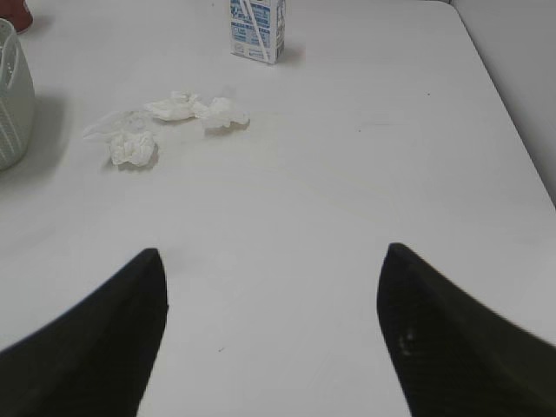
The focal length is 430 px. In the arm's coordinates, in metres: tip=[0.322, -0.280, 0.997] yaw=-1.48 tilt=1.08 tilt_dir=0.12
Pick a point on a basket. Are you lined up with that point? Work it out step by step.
Basket: at (16, 82)
Going straight down, the gripper lands: below the picture
Gap right in the picture ≈ -0.246 m
Gap up in the picture ≈ 0.276 m
Picture right, in the arm's axes = (cos(yaw), sin(yaw)) = (cos(-1.48), sin(-1.48)) = (0.091, -0.996)
Picture up, in the arm's axes = (-sin(yaw), cos(yaw)) = (0.996, 0.091)
Move = gap right × picture right + gap up × picture up = -0.246 × (0.091, -0.996) + 0.276 × (0.996, 0.091) = (0.253, 0.270) m
Goal = tip + move = (0.322, -0.280) + (0.253, 0.270) = (0.575, -0.010) m
Distance to move = √(0.253² + 0.270²) = 0.370 m
Lined up (within 0.02 m)? 0.370 ≥ 0.02, so no
